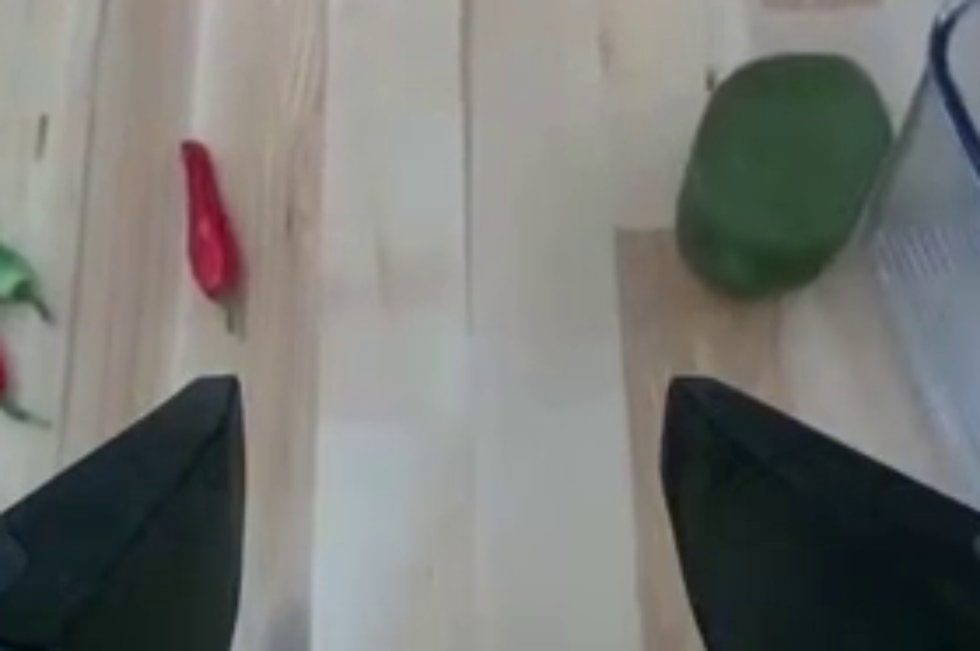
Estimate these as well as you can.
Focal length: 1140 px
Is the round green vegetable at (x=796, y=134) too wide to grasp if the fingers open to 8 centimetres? No
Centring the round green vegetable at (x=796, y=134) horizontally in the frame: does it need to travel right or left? left
